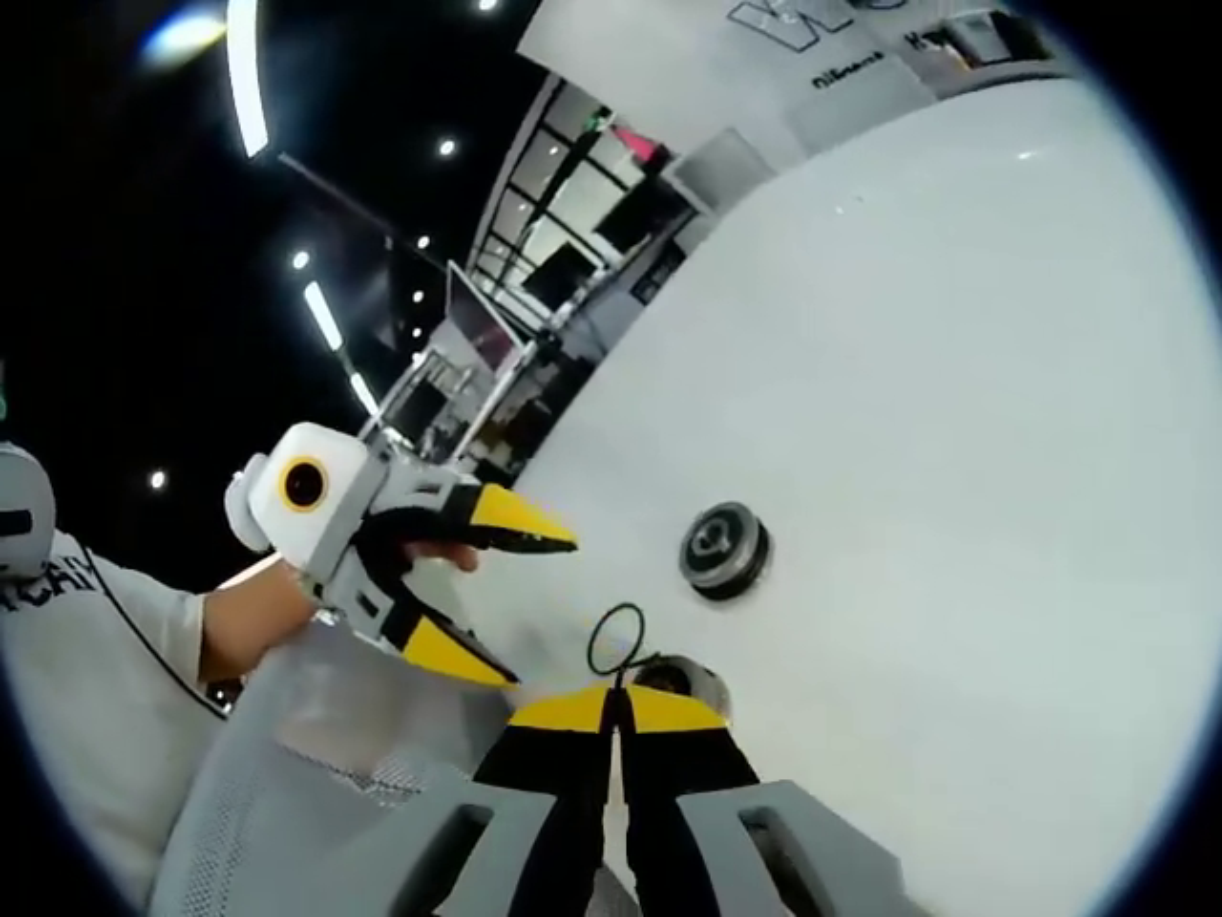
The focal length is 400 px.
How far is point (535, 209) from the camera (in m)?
3.335
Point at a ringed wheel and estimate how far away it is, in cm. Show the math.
Position in the image: (724, 551)
Edges: (692, 584), (756, 519)
Span in pixels = sqrt((756 - 692)**2 + (584 - 519)**2) = 91 px
Actual span ~ 3.9 cm
Distance from the camera = focal length * actual span / span in pixels = 400 * 3.9 / 91 = 17.1 cm
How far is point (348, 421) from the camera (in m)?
4.353
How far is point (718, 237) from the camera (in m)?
0.717
